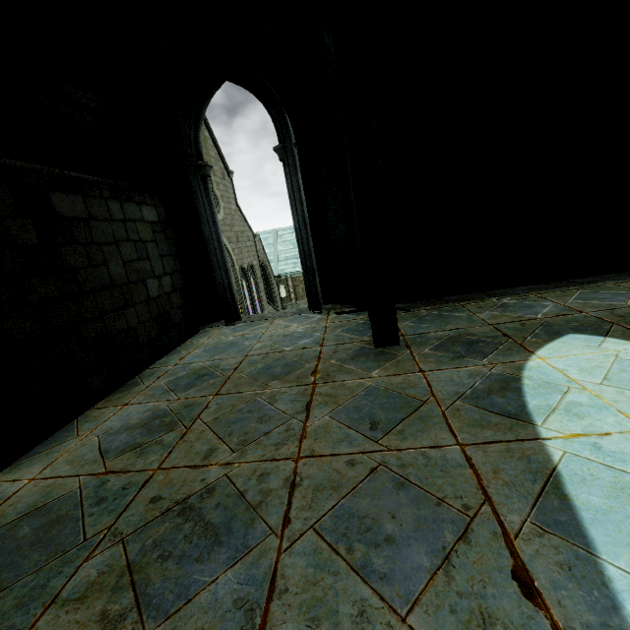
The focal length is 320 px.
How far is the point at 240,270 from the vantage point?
24.1 metres

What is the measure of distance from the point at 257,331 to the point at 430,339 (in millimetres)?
3323

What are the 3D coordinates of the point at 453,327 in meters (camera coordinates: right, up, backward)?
(2.01, -0.18, -4.58)

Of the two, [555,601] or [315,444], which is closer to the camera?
[555,601]

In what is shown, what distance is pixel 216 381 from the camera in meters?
4.16

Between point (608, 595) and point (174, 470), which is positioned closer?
point (608, 595)

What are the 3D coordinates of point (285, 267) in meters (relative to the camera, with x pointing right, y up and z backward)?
(-3.84, 6.31, -41.62)

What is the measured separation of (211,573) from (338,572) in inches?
27.0

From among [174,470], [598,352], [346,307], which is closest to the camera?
[174,470]

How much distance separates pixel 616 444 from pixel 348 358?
2.59 m

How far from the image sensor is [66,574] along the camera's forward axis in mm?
1825

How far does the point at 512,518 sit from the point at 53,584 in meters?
2.57

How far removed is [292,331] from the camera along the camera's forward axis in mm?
5793

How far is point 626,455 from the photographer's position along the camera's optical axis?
1952 millimetres

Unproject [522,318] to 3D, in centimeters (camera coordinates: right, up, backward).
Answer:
(293, -5, -445)

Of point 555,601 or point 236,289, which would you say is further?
point 236,289

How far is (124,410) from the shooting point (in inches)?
149

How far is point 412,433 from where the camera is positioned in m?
2.49

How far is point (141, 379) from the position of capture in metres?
4.72

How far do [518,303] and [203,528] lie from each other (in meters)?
5.29

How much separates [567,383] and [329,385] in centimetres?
220

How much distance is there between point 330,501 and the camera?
200 centimetres

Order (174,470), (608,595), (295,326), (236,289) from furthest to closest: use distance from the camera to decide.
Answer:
(236,289)
(295,326)
(174,470)
(608,595)
